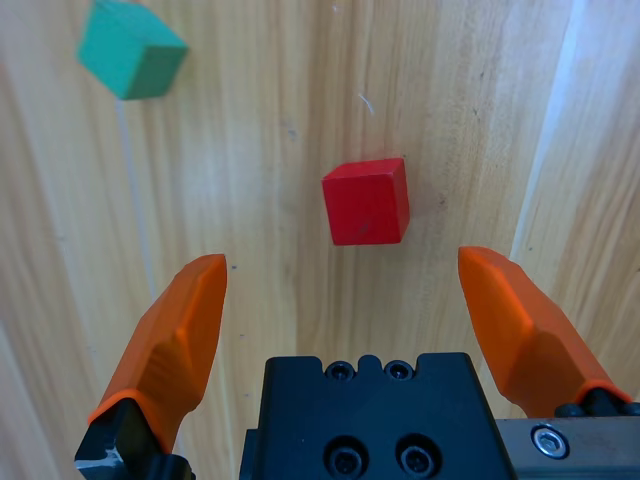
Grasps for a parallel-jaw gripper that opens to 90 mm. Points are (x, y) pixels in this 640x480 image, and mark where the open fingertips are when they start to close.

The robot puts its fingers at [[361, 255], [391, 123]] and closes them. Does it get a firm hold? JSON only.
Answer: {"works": true}

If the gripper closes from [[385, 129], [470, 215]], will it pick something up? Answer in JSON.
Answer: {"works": false, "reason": "slips"}

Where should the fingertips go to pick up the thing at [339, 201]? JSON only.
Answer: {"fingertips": [[372, 132], [377, 251]]}

